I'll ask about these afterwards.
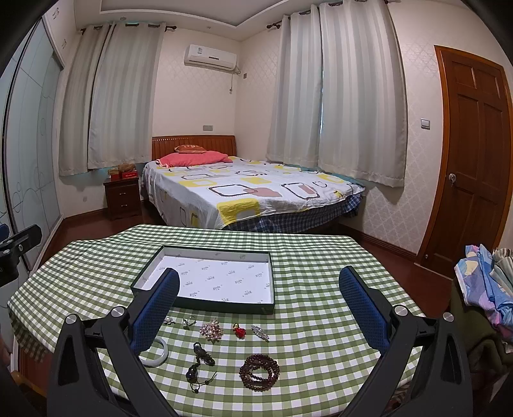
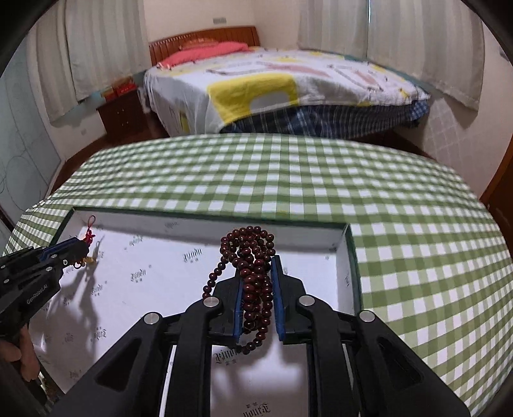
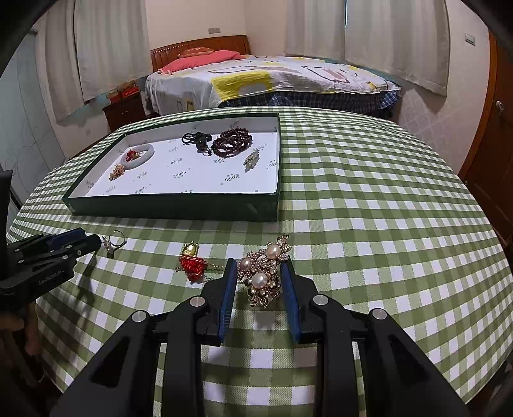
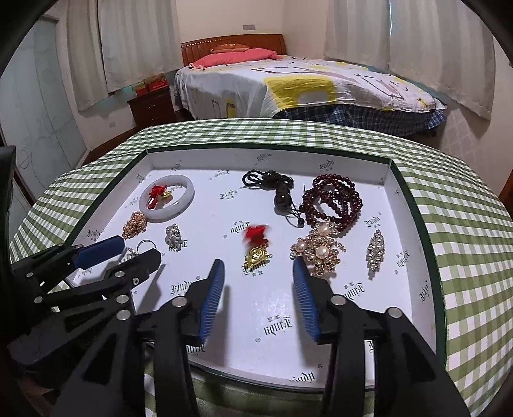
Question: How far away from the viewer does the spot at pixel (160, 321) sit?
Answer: 0.2 feet

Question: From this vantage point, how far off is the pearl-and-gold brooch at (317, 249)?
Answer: 0.4 feet

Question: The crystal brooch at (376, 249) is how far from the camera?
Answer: 0.5 feet

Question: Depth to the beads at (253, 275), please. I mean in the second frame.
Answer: 0.3 feet

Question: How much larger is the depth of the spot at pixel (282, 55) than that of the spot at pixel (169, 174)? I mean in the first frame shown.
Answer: 0.9 feet

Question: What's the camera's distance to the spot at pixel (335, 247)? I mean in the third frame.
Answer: 0.5 feet

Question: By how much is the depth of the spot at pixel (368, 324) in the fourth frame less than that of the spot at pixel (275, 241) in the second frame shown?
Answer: 0.3 feet

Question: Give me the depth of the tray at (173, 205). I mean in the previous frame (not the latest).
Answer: 0.6 feet

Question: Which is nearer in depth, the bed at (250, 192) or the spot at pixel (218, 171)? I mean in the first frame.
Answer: The bed at (250, 192)

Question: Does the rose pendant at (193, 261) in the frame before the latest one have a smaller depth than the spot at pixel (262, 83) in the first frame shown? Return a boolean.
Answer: True

